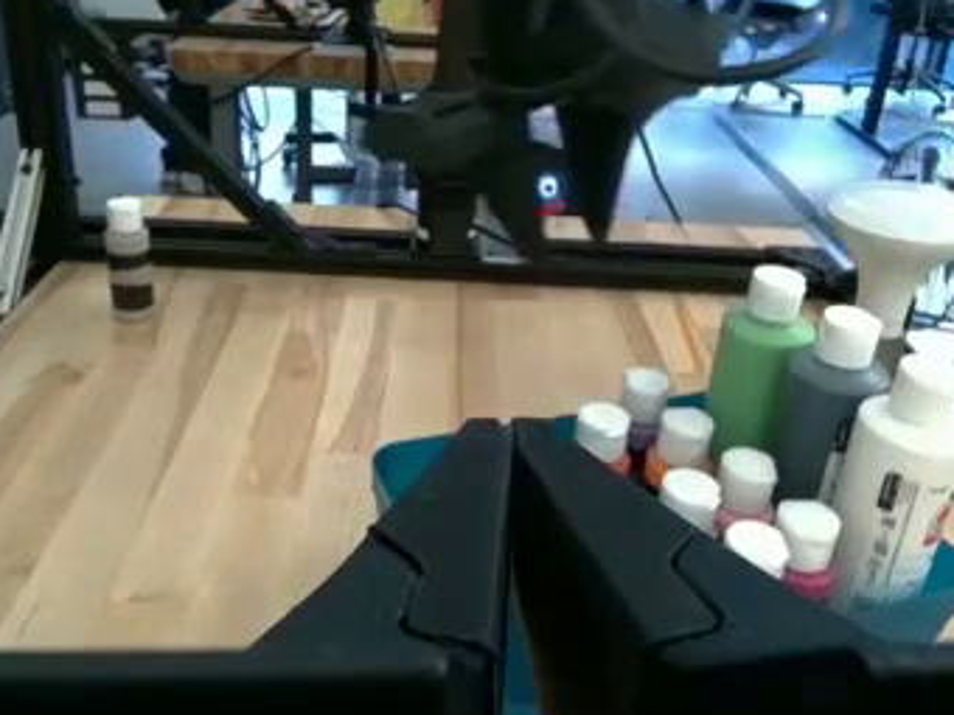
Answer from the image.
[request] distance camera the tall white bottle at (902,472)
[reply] 396 mm
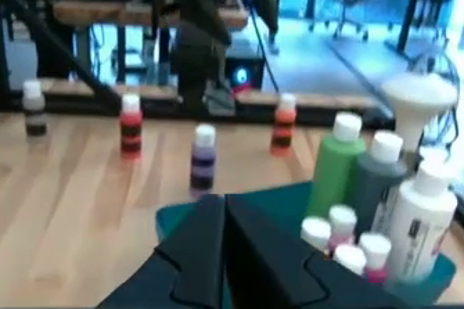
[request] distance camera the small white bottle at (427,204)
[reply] 390 mm
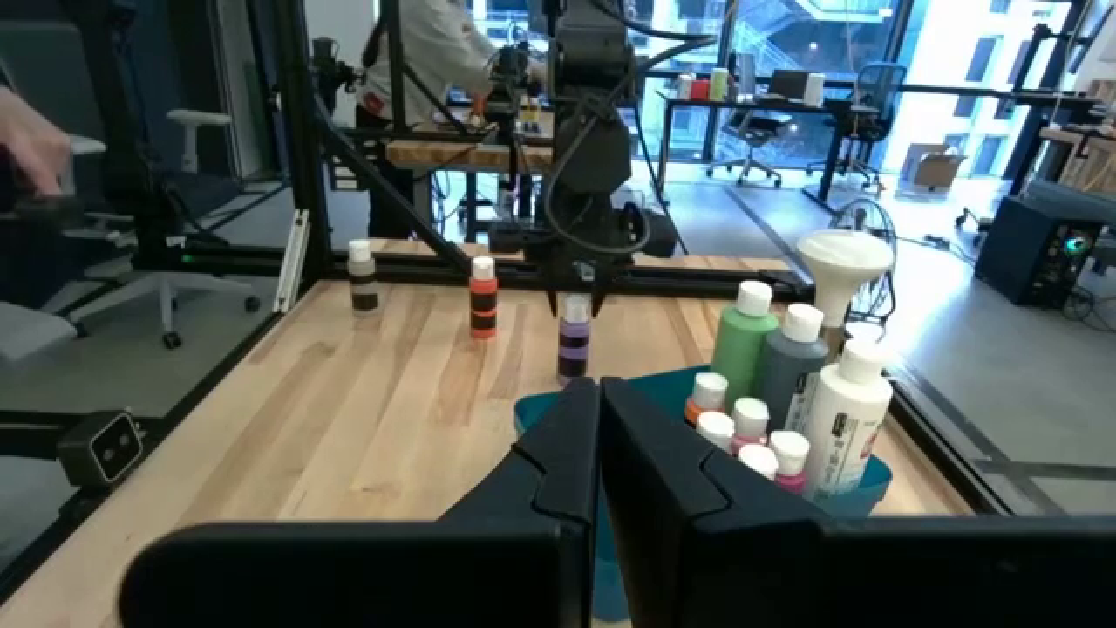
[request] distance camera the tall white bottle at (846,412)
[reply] 394 mm
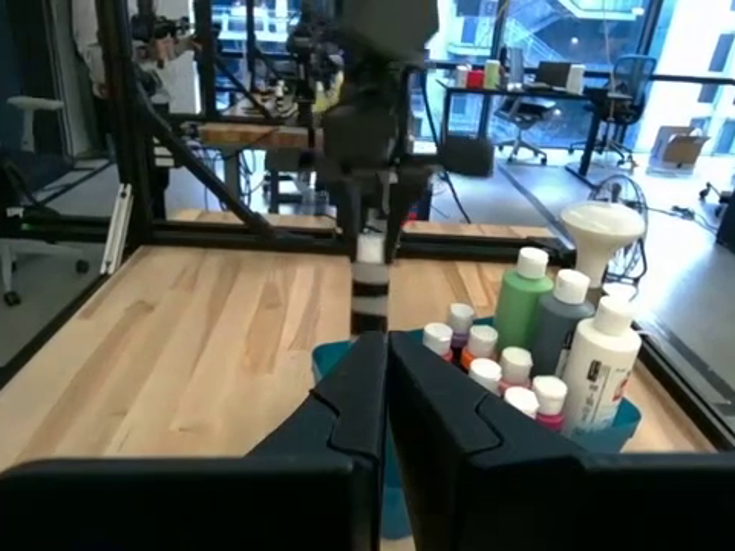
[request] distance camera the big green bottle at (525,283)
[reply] 479 mm
